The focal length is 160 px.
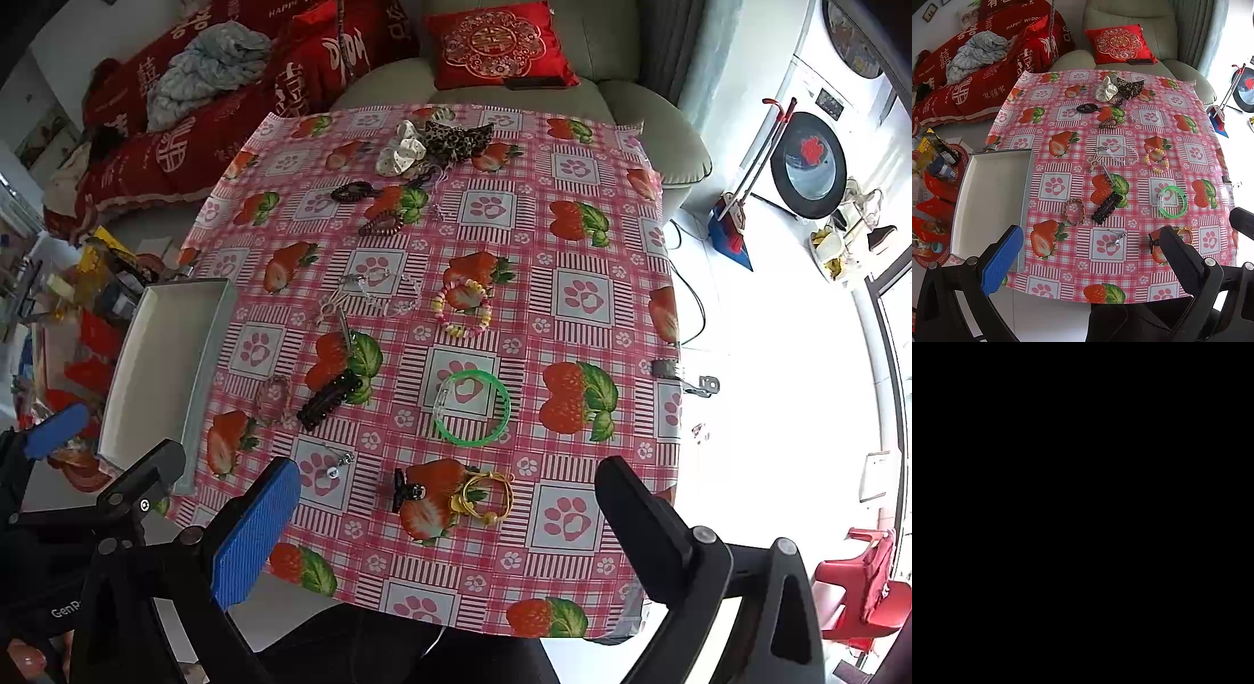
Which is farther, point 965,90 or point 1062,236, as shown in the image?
point 965,90

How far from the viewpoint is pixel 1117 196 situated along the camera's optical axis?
1.124 ft

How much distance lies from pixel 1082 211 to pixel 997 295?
0.939 metres

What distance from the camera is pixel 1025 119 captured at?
0.490m

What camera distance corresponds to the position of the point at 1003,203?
0.354 metres

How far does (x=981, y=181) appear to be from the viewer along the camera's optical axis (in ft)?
1.276

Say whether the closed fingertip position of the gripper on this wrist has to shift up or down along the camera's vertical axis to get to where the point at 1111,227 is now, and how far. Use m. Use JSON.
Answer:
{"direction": "down", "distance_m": 0.075}

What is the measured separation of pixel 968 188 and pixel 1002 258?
40.7 cm

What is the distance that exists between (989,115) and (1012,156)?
3.700 ft

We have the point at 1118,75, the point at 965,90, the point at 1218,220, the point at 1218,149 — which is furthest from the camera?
the point at 965,90

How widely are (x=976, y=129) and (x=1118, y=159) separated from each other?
1469mm

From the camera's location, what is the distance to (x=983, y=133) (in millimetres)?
1241

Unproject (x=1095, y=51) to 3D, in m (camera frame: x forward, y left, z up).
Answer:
(0.863, -0.070, 0.799)

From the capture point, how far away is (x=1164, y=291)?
237 millimetres

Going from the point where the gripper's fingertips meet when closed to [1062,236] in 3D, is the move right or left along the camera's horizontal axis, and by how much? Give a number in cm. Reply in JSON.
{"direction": "left", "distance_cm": 5.0}

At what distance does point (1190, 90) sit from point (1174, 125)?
296 mm

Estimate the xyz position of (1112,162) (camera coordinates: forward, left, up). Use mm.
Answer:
(389, -71, 21)

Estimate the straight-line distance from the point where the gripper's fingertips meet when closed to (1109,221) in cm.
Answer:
21.1

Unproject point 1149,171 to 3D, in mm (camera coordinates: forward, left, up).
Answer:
(369, -160, 1)

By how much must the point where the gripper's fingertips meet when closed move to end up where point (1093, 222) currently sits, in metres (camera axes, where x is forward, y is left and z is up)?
(0.197, -0.016, -0.066)

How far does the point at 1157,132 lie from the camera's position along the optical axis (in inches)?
16.61

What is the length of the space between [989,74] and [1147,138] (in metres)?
1.252

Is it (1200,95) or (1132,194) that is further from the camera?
(1200,95)

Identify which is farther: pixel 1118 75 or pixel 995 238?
pixel 1118 75

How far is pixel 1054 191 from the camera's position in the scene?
0.365 metres

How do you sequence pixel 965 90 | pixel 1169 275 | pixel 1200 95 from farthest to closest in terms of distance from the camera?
pixel 965 90, pixel 1200 95, pixel 1169 275

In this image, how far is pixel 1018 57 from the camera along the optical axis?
793 millimetres
